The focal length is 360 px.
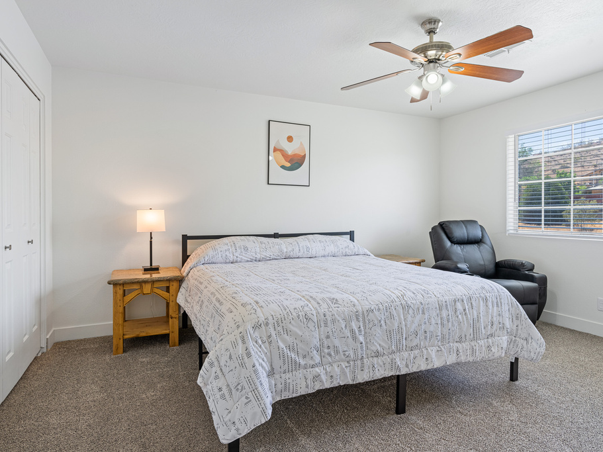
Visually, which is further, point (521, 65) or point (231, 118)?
point (231, 118)

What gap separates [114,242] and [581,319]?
4681 mm

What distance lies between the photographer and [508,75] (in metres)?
2.51

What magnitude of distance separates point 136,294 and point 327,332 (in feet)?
6.68

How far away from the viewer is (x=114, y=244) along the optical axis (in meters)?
3.47

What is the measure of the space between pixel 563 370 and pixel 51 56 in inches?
189

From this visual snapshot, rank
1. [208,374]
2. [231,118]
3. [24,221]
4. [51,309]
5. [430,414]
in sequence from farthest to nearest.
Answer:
[231,118] → [51,309] → [24,221] → [430,414] → [208,374]

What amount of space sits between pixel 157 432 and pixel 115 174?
2482 millimetres

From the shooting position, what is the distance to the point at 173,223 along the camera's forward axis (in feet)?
12.1

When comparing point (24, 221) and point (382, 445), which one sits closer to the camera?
point (382, 445)

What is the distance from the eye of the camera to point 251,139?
405 cm

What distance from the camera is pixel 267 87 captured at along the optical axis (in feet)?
12.6

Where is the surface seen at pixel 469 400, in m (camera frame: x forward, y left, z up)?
(2.24, -1.04, -1.08)

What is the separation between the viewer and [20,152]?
2.49 meters

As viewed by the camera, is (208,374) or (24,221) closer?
(208,374)

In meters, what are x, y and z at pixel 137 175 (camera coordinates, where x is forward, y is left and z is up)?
(3.55, 1.63, 0.51)

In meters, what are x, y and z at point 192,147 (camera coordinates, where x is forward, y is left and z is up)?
(3.77, 1.15, 0.83)

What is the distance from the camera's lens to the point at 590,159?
3.58 metres

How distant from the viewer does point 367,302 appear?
1935mm

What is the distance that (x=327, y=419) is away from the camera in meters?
2.00

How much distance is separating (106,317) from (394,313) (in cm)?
286

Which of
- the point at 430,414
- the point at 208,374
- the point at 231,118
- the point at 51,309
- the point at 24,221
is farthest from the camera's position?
the point at 231,118

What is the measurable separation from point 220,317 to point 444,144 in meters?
4.44
